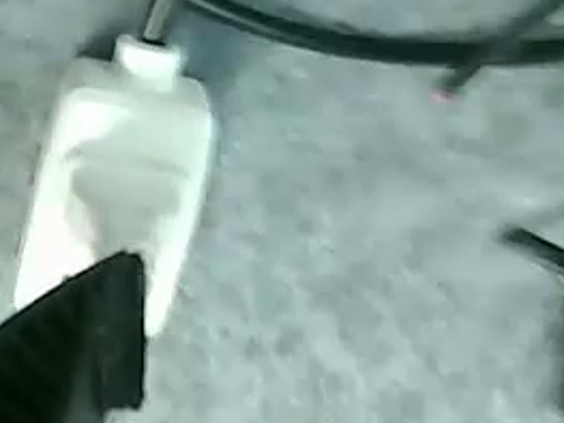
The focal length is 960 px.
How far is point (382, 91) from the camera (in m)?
0.192
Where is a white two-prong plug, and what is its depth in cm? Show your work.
Location: (131, 136)
Edge pixels: (39, 164), (202, 199)
Size in pixels = sqrt((202 - 39)**2 + (199 - 164)**2) = 167 px
Actual size ~ 3.0 cm
Distance from the camera = focal length * actual size / size in pixels = 960 * 3.0 / 167 = 17.2 cm
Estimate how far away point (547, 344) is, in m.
0.222
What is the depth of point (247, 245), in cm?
20.4
